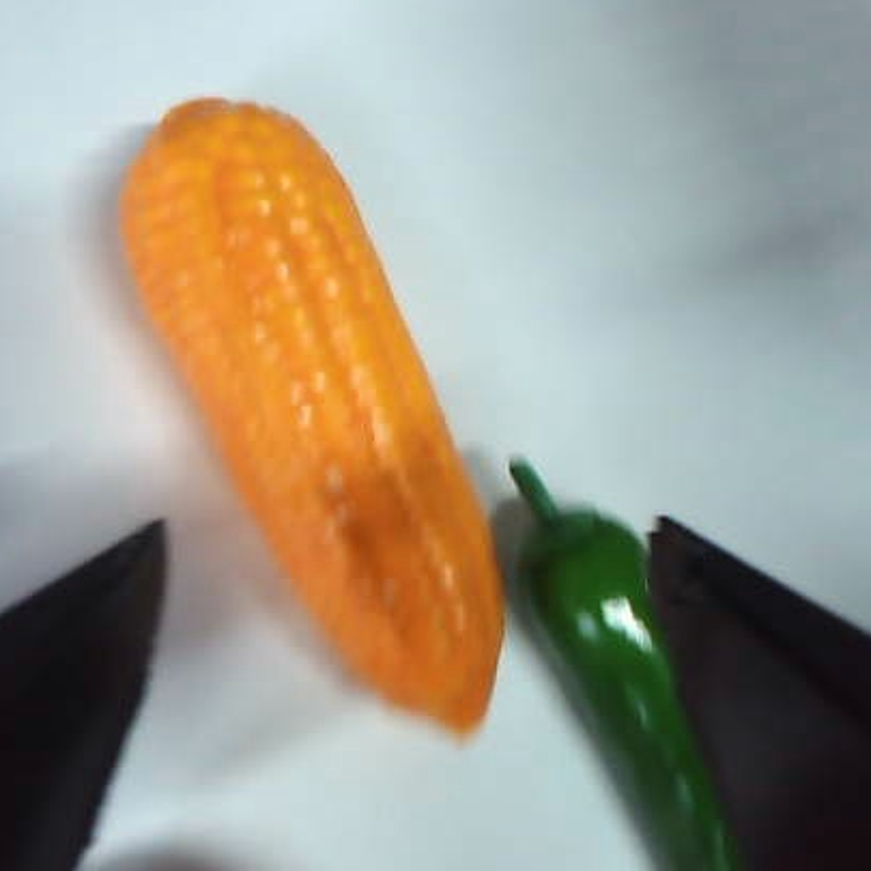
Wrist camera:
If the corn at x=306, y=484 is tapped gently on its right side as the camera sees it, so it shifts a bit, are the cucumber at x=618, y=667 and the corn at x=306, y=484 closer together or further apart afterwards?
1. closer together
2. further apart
2. further apart
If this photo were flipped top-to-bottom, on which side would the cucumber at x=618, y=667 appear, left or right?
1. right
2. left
1. right
